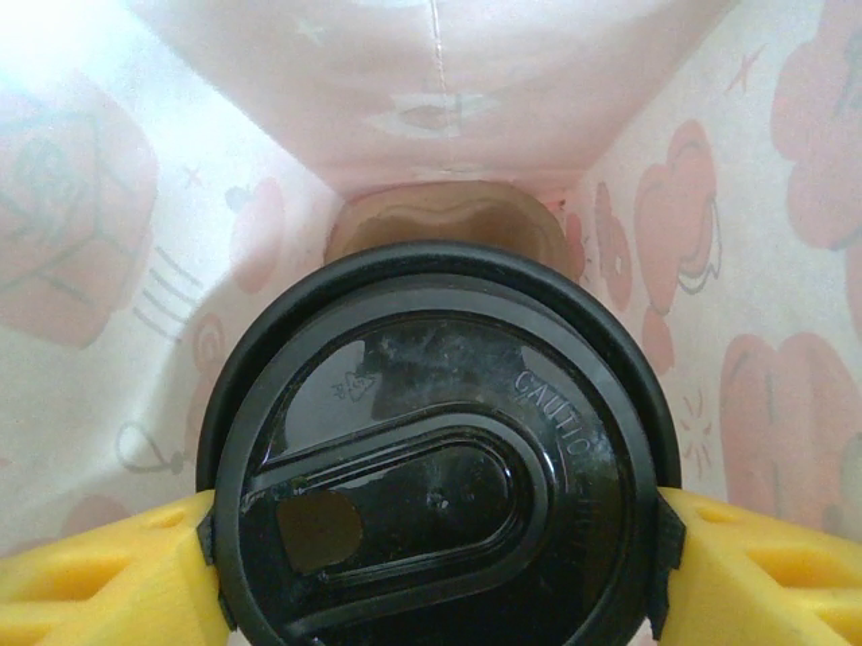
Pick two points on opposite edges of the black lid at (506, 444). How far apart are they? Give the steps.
True size ≈ 7.8 cm
Opposite edges: (201, 444), (675, 444)
Apparent size = 675 − 201 = 474 px
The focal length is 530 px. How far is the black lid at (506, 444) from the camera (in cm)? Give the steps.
Distance = focal length × true size ÷ apparent size = 530 × 7.8 ÷ 474 = 8.7 cm
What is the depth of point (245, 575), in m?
0.078
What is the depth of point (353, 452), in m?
0.080
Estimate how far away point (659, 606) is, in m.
0.084
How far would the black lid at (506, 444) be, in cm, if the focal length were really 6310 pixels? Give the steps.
Distance = focal length × true size ÷ apparent size = 6310 × 7.8 ÷ 474 = 103.8 cm
